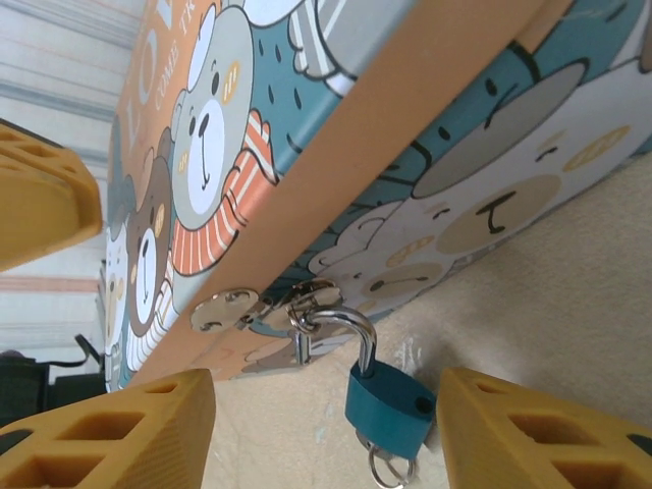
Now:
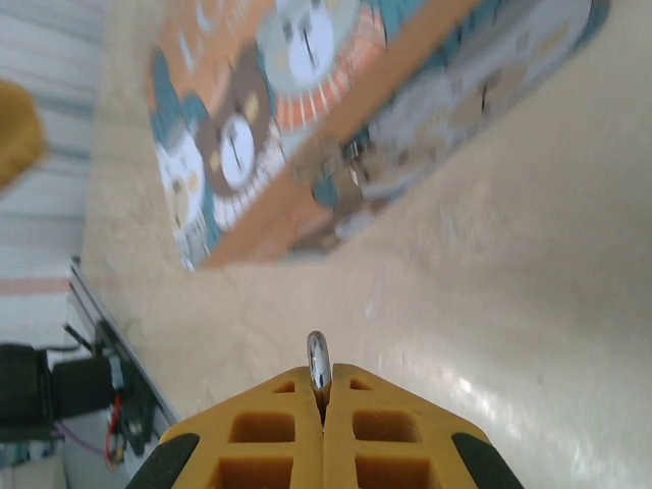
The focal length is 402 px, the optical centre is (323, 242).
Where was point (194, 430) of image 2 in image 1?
on the gripper
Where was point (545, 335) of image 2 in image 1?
out of view
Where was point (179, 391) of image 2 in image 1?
hidden
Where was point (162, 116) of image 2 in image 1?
[114, 190]
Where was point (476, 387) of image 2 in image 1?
out of view
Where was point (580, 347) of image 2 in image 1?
out of view
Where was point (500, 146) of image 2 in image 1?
[501, 288]
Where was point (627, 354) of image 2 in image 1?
out of view
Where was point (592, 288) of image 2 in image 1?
out of view
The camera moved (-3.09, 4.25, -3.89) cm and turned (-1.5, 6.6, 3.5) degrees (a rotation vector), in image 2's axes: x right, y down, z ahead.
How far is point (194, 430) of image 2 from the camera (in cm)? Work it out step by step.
In image 1: it moves with the camera, so can't triangulate
Estimated depth ≈ 6.5 cm
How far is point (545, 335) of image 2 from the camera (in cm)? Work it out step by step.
In image 1: out of view, so can't triangulate
Estimated depth ≈ 13.6 cm
